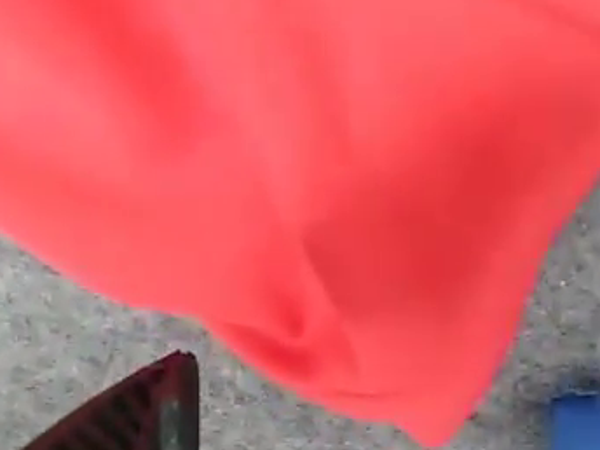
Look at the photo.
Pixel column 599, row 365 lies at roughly 18.3 cm from the camera.
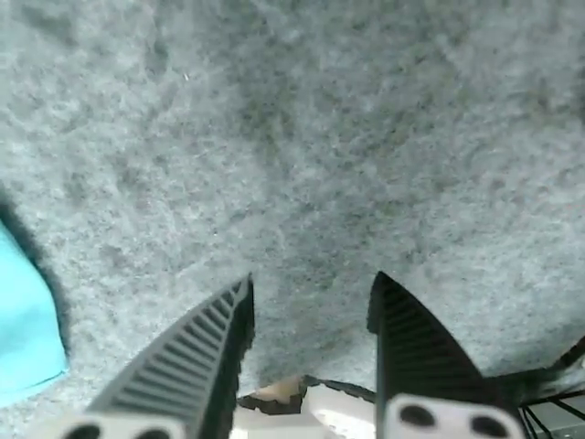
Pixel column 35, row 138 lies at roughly 12.9 cm from the camera.
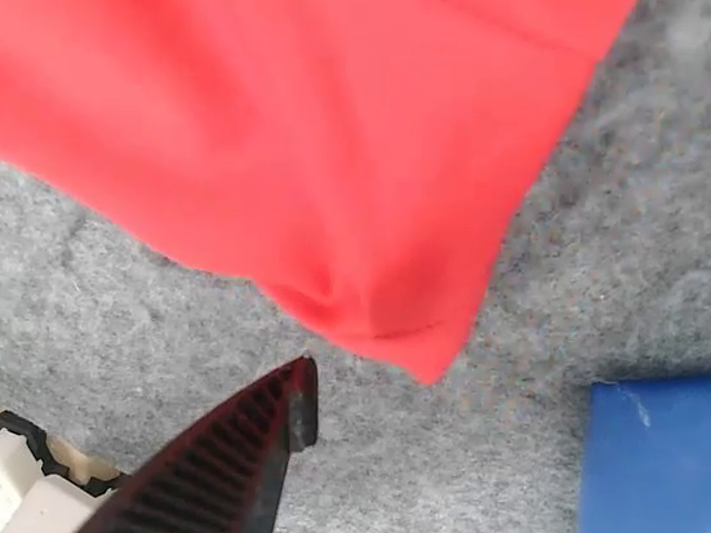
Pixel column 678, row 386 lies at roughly 17.0 cm from the camera.
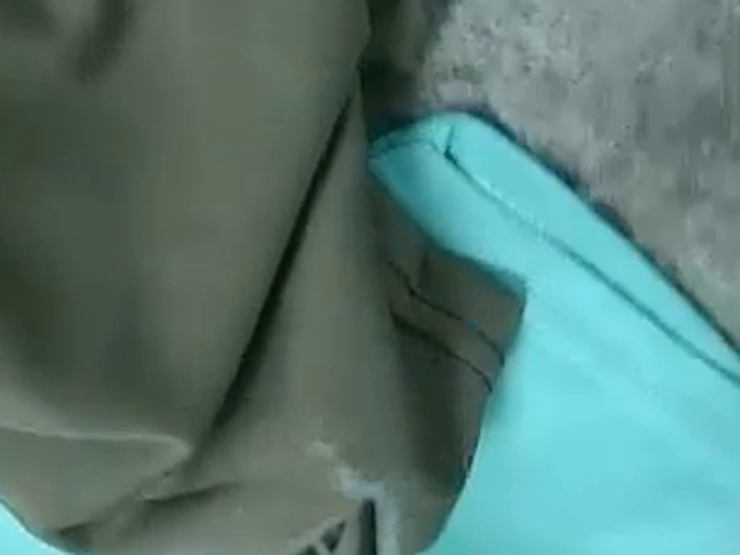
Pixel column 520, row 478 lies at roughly 22.3 cm from the camera.
